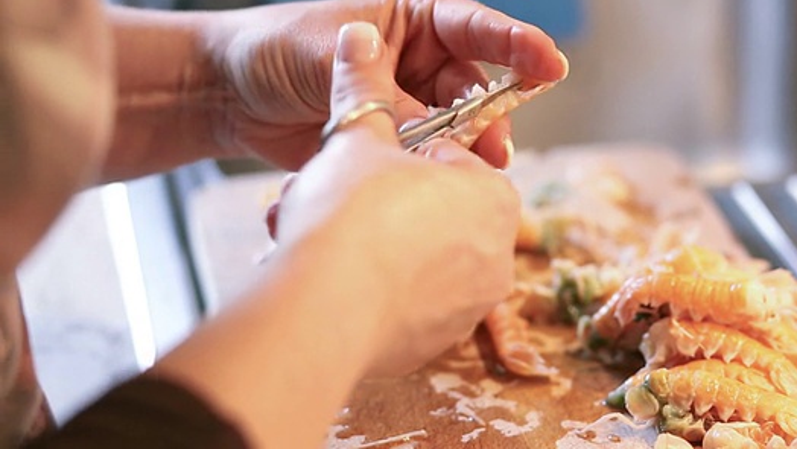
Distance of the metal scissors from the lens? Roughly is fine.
about 69 cm
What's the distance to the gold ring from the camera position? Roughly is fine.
about 62 cm
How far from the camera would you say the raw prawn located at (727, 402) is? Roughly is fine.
about 70 cm
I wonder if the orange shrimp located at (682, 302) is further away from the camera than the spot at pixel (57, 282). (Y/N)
N
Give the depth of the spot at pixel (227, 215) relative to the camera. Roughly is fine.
about 90 cm
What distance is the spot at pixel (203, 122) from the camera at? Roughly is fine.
about 79 cm
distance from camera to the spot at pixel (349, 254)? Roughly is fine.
about 58 cm
